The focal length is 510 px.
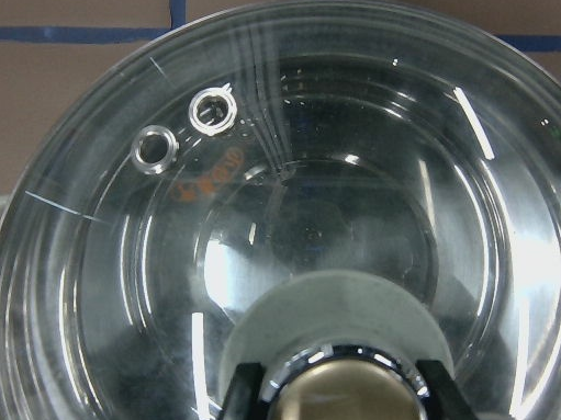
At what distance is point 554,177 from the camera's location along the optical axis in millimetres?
189

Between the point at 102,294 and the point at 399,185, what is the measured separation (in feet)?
0.456

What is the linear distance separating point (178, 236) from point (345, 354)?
121 mm

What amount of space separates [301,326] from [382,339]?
23mm

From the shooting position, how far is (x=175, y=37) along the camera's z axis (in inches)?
6.78

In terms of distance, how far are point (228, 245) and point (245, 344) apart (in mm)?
99

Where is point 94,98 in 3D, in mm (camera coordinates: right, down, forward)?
(-63, -38, 174)

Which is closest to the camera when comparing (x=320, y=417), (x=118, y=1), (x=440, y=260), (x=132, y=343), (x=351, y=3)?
(x=320, y=417)

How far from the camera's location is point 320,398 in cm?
12.5

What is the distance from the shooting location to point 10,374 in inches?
7.23

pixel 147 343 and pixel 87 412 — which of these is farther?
pixel 147 343

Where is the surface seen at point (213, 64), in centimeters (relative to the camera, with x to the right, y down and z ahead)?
(-2.4, -5.2, 18.3)

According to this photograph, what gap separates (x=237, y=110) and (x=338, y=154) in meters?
0.054

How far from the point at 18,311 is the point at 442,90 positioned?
6.96 inches

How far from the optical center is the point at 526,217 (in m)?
0.208

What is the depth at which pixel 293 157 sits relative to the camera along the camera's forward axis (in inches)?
8.99

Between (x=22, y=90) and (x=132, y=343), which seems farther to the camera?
(x=22, y=90)

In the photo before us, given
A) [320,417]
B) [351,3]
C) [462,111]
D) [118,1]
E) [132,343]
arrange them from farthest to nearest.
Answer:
[118,1] → [132,343] → [462,111] → [351,3] → [320,417]

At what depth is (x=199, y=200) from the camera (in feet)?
0.746

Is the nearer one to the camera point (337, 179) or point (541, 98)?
point (541, 98)

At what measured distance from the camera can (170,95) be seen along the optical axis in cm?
18.6

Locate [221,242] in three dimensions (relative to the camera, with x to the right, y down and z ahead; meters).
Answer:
(-0.028, 0.016, 0.242)

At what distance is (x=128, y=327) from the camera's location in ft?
0.719
